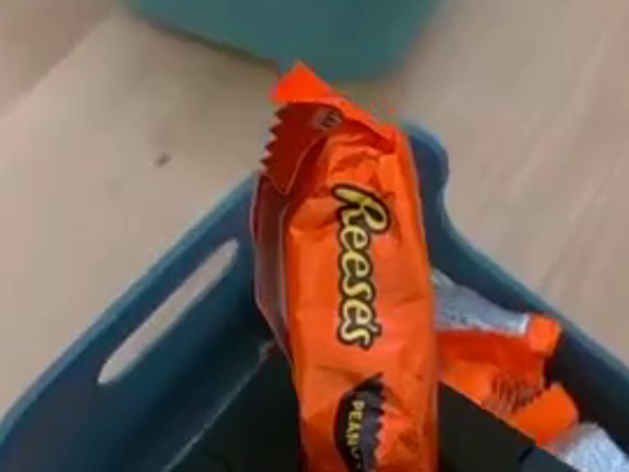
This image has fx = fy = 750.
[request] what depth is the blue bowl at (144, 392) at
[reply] 7.8in.
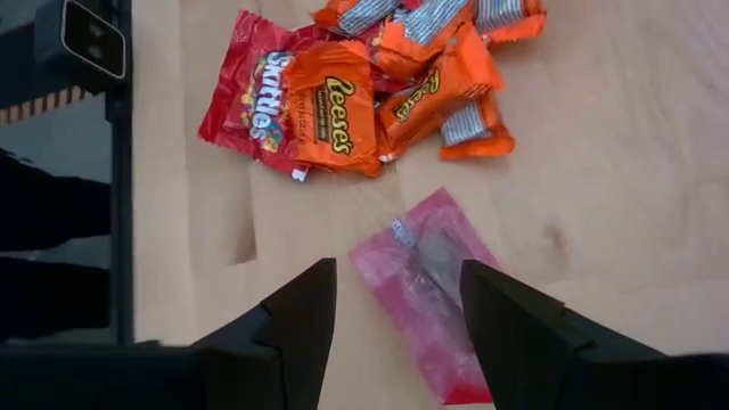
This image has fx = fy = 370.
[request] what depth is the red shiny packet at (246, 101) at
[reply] 8.9in.
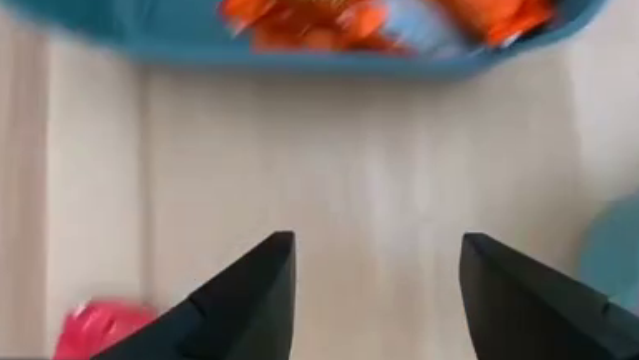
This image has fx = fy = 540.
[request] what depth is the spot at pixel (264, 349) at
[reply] 3.0in.
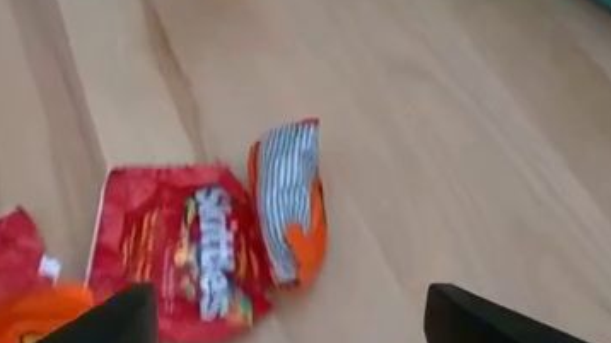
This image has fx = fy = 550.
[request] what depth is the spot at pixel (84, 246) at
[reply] 8.3in.
